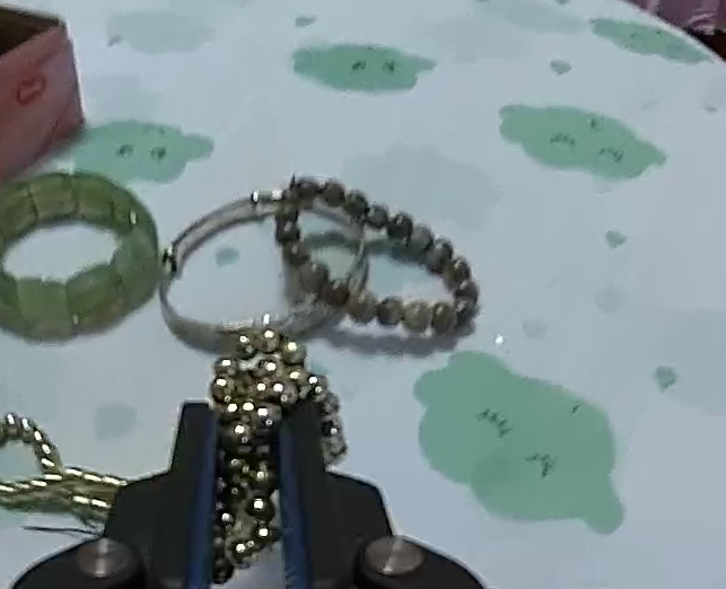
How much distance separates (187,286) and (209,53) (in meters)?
0.16

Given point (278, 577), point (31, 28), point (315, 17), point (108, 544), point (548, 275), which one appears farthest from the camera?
point (315, 17)

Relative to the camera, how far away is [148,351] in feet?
0.64

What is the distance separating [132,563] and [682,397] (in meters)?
0.16

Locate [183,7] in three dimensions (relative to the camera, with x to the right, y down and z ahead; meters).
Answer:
(-0.097, -0.161, 0.355)

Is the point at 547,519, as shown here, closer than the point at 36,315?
Yes

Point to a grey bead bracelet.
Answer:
[378,258]

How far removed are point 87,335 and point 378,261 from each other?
0.10 meters

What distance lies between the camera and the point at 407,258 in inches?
8.90

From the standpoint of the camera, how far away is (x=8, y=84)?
0.749ft

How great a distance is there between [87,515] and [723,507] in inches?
6.38

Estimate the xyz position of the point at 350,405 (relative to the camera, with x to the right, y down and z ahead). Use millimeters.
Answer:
(-3, 30, 185)

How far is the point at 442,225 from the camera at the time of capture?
240mm

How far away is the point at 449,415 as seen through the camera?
18.4 centimetres

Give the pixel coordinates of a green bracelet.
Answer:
[62, 258]

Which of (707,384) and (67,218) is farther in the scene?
(67,218)

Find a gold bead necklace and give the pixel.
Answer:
(260, 383)

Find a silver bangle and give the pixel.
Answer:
(248, 321)

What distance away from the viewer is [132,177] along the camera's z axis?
0.25 metres

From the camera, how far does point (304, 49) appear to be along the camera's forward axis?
32.5cm

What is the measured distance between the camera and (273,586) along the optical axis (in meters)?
0.14
